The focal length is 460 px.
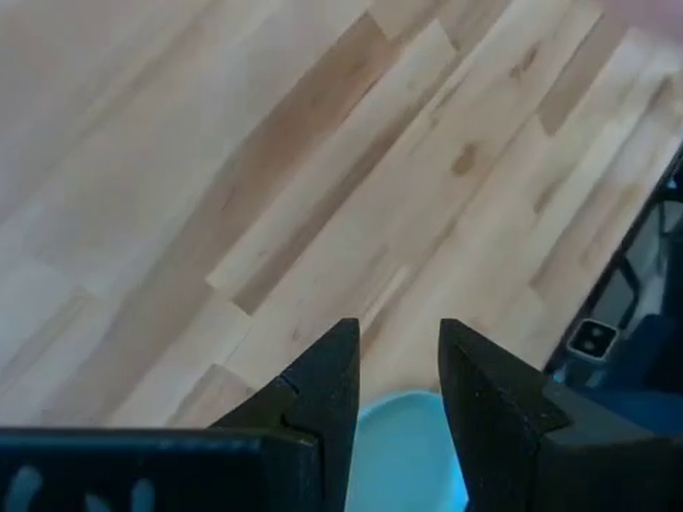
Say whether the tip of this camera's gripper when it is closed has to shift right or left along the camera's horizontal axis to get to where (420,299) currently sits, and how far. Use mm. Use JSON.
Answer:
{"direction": "right", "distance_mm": 56}

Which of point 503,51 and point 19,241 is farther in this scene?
point 503,51

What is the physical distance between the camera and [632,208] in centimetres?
55.3

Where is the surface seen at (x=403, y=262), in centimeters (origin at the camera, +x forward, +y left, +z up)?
(39.7, -5.4, -0.6)

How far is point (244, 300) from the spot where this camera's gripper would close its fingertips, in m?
0.241

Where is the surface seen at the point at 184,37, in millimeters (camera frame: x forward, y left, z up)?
(292, 98, 136)

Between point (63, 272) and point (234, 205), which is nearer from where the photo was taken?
point (63, 272)

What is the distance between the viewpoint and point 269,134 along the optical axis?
1.069 feet

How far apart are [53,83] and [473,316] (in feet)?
1.235

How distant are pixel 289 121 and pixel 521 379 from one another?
0.955ft

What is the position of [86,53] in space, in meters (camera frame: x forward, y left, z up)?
(0.269, 0.146, 0.116)

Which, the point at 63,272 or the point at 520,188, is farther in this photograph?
the point at 520,188

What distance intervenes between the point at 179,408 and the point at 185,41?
0.795 ft

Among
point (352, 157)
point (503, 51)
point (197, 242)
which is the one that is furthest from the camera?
point (503, 51)

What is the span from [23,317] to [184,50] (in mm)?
187

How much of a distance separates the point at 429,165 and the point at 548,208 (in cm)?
16.7

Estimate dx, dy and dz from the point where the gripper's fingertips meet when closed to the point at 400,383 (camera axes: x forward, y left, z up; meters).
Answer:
(0.305, -0.039, -0.095)

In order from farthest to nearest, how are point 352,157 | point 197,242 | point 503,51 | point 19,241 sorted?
point 503,51 > point 352,157 > point 197,242 > point 19,241

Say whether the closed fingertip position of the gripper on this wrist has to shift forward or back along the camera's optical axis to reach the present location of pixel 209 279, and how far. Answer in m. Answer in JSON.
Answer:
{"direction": "forward", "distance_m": 0.212}

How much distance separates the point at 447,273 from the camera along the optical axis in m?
0.423

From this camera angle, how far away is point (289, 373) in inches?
2.96

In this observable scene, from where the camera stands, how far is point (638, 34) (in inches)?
20.15

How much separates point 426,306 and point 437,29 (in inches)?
9.36

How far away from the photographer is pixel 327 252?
361 mm

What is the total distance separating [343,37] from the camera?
342 millimetres

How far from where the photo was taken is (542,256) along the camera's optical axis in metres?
0.484

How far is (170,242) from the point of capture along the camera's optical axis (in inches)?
12.01
